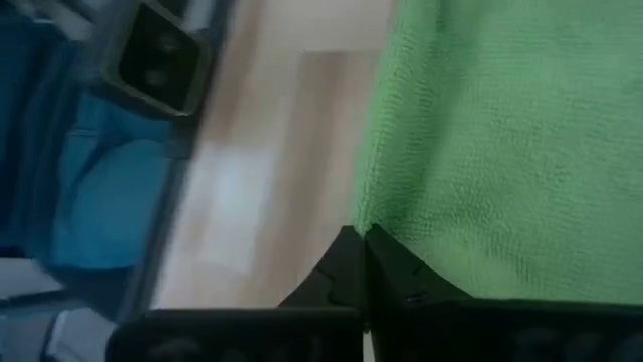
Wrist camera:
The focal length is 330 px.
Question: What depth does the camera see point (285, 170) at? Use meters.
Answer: 0.150 meters

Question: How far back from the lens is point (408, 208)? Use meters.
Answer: 0.115 meters

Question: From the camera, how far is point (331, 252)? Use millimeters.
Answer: 83 millimeters

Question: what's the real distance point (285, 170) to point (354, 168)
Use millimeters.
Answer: 33 millimeters

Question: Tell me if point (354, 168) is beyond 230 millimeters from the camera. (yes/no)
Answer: no

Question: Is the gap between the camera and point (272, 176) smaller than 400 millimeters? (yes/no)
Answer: yes

